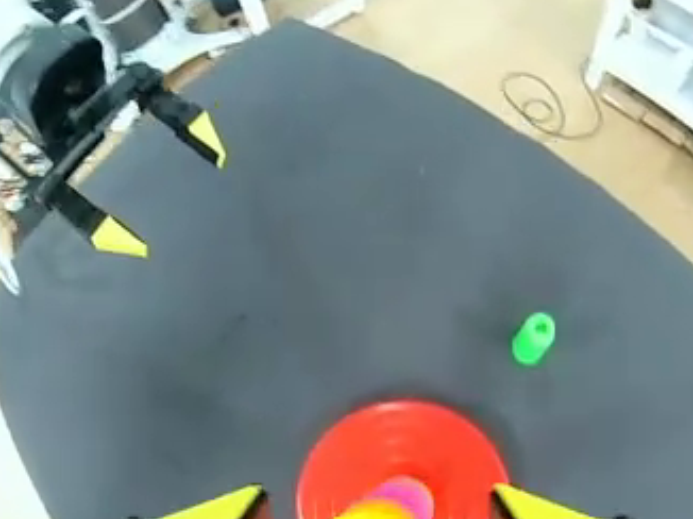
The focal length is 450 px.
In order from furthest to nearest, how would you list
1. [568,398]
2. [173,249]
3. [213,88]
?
1. [213,88]
2. [173,249]
3. [568,398]

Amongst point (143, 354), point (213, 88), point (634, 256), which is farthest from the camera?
point (213, 88)

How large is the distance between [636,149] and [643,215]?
0.286 meters

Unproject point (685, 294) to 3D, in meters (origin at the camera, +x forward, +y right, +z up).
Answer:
(0.349, 0.329, -0.021)

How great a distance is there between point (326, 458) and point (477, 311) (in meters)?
0.181

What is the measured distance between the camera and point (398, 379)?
1.214 feet

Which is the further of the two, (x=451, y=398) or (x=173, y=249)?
(x=173, y=249)

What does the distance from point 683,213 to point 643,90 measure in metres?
0.473

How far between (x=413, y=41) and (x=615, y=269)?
5.263ft

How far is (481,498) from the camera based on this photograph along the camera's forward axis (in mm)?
295

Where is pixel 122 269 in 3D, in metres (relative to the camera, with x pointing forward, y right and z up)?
(0.483, -0.263, -0.002)

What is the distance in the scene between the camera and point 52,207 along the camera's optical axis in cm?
27.4

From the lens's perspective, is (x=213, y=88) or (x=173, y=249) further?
(x=213, y=88)

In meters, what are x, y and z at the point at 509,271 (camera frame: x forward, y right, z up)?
(0.396, 0.149, -0.008)

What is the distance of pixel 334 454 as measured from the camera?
1.086ft

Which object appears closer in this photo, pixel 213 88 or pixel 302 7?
pixel 213 88

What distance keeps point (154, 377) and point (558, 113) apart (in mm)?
1501

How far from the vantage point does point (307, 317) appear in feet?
1.348

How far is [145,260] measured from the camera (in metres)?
0.481

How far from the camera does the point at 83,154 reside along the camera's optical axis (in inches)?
11.37

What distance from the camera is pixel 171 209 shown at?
1.659ft

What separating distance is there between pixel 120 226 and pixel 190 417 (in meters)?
0.201

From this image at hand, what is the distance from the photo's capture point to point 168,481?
364mm
